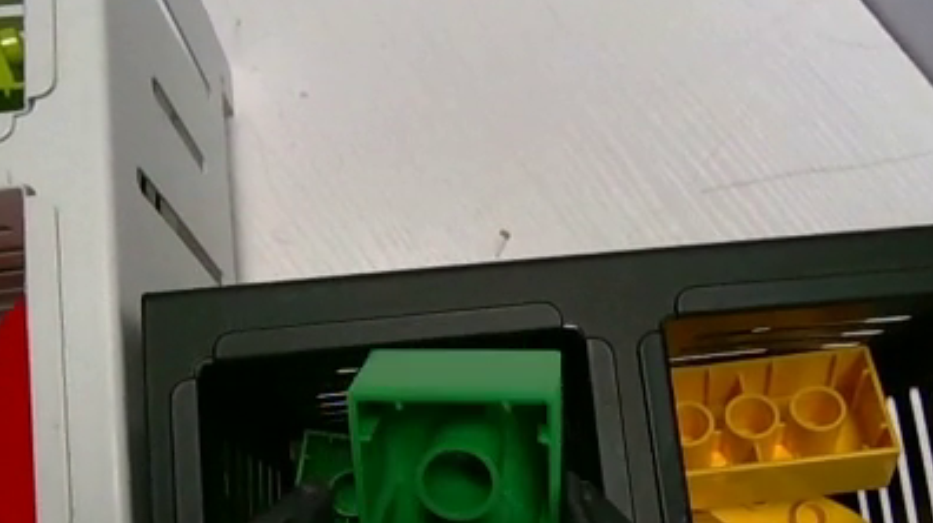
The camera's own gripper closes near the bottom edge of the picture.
**Which of the dark green lego located at x=455, y=432 or the black container located at x=253, y=363 is nearest the gripper's fingertips?**
dark green lego

**In which lateral direction, left or right, does the white container located at x=90, y=199 sit relative to the gripper?**
left

**How far is the white container located at x=90, y=199 in front of your fingers, counting only the direction they point, in centimeters? Digits only.**
6.5

